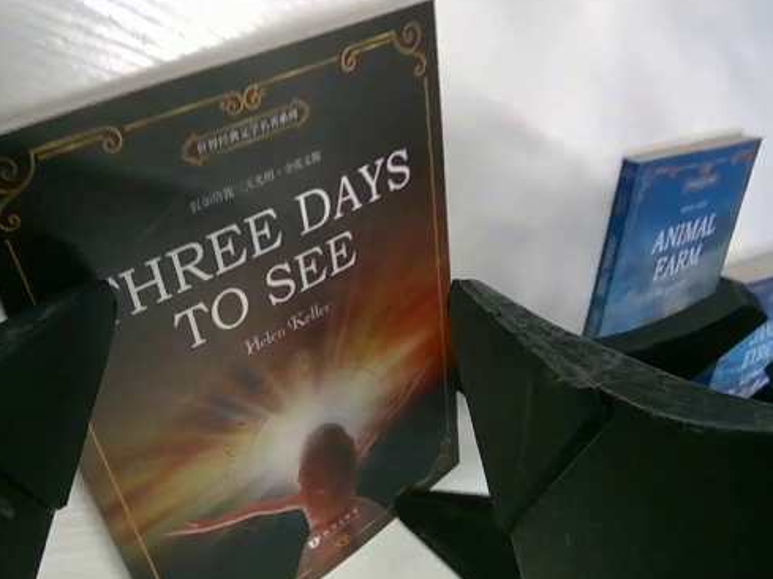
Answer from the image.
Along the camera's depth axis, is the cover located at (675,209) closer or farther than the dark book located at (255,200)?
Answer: farther
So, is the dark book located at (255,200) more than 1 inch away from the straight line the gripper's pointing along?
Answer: No
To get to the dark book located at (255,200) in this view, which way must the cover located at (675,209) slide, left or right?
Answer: left
